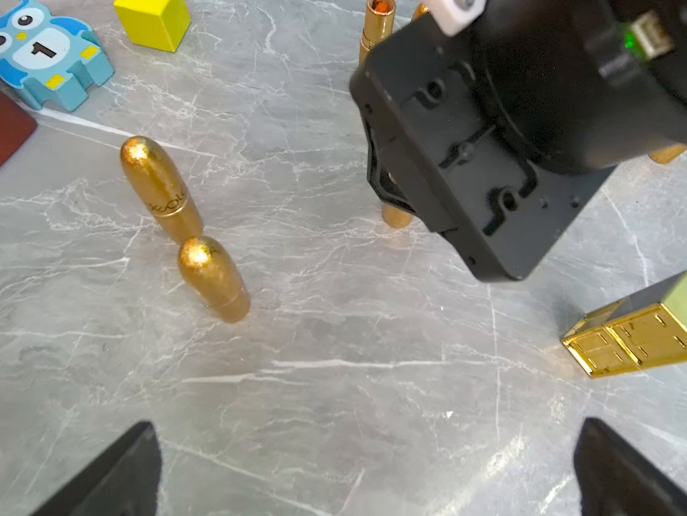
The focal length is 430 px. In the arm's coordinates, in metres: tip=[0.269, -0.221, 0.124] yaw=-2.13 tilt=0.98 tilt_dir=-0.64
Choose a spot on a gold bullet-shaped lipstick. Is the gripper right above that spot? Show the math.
Gold bullet-shaped lipstick: at (149, 169)
Where the gripper would land: (344, 446)
Offset right in the picture ≈ -0.082 m
Offset up in the picture ≈ 0.089 m
Picture right, in the arm's axes = (cos(yaw), sin(yaw)) = (cos(-2.13), sin(-2.13)) = (-0.531, -0.848)
Picture up, in the arm's axes = (-sin(yaw), cos(yaw)) = (0.848, -0.531)
Move = offset right × picture right + offset up × picture up = -0.082 × (-0.531, -0.848) + 0.089 × (0.848, -0.531) = (0.119, 0.022) m
Target = tip + move = (0.269, -0.221) + (0.119, 0.022) = (0.388, -0.199) m
Distance to move = √(0.119² + 0.022²) = 0.121 m
Lined up (within 0.02 m)? 0.121 ≥ 0.02, so no
